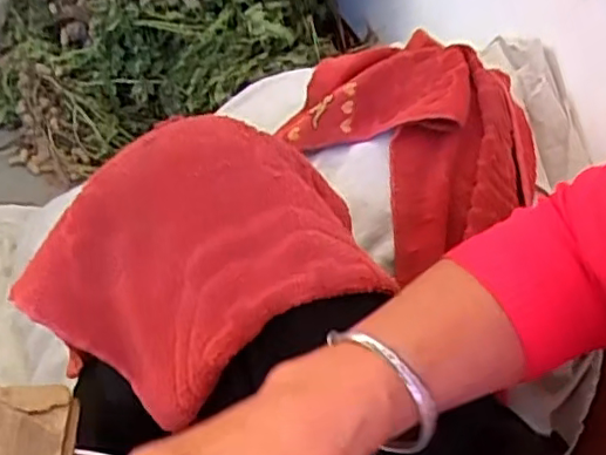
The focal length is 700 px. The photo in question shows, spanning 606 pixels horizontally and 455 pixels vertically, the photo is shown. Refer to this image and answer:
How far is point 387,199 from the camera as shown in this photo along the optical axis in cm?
60.7

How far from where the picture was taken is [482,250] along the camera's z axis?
1.232ft

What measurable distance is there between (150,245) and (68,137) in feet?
2.666

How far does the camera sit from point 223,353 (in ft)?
1.258

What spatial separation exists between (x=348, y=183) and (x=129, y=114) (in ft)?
2.050

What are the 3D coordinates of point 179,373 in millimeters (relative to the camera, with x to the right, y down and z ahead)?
(-72, 86, 412)

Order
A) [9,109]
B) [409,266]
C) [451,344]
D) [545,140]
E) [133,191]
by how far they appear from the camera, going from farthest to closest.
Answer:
[9,109]
[545,140]
[409,266]
[133,191]
[451,344]

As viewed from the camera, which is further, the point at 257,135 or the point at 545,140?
the point at 545,140

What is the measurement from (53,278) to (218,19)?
0.662 m

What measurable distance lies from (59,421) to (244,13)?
0.732m

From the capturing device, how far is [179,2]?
0.996 metres

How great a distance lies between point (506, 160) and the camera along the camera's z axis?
62.1cm

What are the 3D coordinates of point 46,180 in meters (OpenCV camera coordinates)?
(-0.413, -0.076, 1.128)

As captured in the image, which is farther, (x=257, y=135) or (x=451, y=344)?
(x=257, y=135)

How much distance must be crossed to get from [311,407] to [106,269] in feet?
0.615

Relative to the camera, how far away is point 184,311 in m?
0.400

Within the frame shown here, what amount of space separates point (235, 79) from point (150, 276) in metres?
0.626

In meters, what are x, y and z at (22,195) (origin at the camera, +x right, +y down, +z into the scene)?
(-0.436, -0.050, 1.089)

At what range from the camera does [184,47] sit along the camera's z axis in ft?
3.314

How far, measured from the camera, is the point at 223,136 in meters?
0.416

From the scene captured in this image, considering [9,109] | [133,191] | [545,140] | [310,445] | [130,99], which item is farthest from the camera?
[9,109]

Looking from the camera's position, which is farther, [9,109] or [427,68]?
[9,109]

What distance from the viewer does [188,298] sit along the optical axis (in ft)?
1.298
